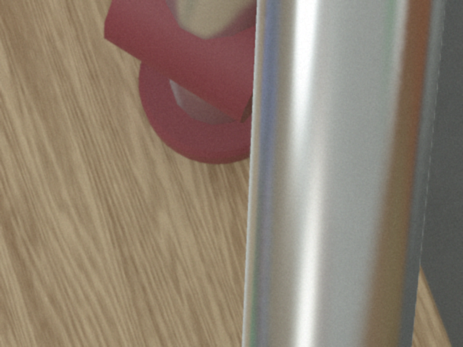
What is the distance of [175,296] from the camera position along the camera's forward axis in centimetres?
79.3

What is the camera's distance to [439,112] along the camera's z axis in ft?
5.074

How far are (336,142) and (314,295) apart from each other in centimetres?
5.6

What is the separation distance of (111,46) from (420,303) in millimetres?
291

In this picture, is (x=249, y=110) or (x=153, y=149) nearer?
(x=249, y=110)

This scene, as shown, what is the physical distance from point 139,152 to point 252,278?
412 mm

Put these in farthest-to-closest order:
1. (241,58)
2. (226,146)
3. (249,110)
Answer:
(226,146) > (249,110) > (241,58)

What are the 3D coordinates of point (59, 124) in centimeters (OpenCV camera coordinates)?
(-12.5, -3.5, 81.2)

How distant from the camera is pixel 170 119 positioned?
30.58 inches

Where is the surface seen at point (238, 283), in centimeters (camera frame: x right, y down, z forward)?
(0.5, 7.8, 79.4)

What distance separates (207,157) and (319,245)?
0.400m

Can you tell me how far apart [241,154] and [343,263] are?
398 mm

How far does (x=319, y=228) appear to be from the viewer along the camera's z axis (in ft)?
1.245

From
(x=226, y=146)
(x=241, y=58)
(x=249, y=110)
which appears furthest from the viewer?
(x=226, y=146)

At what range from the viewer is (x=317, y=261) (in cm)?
38.3

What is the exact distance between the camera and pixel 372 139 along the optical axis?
36.8 centimetres

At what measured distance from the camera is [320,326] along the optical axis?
1.281ft

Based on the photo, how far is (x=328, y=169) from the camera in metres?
0.372

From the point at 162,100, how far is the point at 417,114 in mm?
420

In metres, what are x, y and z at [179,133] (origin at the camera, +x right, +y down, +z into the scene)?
(-0.036, -0.028, 0.775)

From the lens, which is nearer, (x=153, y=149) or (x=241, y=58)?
(x=241, y=58)

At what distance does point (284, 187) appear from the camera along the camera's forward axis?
15.02 inches
